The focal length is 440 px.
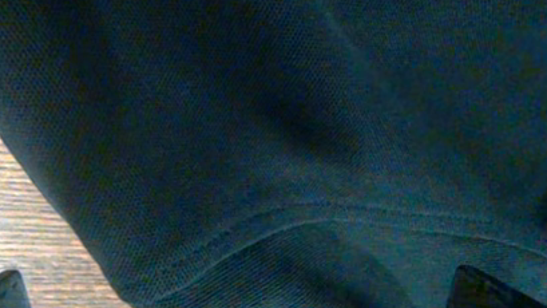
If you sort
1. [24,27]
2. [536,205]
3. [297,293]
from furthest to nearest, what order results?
[536,205] > [297,293] > [24,27]

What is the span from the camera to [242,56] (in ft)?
0.383

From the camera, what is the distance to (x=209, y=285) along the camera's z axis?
119mm

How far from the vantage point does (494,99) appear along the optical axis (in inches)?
5.85

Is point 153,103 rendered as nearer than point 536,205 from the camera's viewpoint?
Yes

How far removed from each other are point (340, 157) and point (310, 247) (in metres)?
0.029

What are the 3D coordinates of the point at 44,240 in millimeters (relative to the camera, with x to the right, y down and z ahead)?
(-65, 25, 119)

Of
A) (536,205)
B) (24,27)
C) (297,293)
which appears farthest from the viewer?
(536,205)

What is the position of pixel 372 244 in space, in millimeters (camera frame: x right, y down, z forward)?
(32, 29, 146)

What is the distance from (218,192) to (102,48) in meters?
0.047

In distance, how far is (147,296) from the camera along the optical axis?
109mm

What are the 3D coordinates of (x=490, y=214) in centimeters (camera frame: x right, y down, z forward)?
(7.4, 2.1, 15.6)

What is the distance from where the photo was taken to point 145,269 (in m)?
0.108

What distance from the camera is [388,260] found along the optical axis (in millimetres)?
150

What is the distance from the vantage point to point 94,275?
127mm

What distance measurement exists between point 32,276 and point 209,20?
3.48 inches

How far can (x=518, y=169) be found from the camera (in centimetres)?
15.9

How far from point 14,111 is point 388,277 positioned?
12.5 centimetres

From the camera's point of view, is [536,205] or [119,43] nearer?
[119,43]

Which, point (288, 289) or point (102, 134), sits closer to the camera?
point (102, 134)

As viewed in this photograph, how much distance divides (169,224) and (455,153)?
0.317ft

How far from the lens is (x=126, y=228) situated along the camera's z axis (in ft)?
0.348
